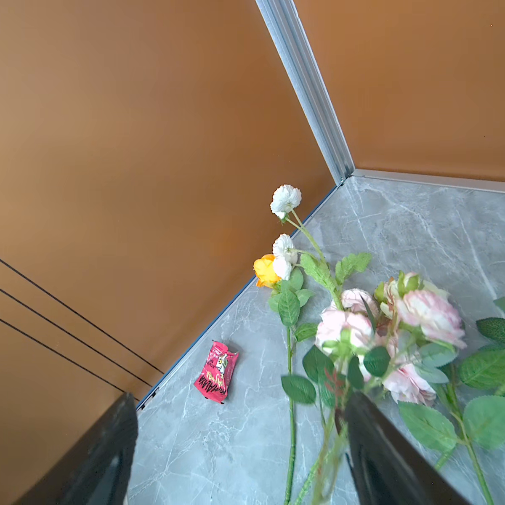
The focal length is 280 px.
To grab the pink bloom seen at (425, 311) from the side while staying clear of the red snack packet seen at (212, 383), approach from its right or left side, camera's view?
right
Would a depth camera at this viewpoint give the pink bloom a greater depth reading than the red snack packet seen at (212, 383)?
no
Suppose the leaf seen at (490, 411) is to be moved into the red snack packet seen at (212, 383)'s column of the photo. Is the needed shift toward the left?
yes
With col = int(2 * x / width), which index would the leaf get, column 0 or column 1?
column 1
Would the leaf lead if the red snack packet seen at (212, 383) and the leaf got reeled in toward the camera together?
yes
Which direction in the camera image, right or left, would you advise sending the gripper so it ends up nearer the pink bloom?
right
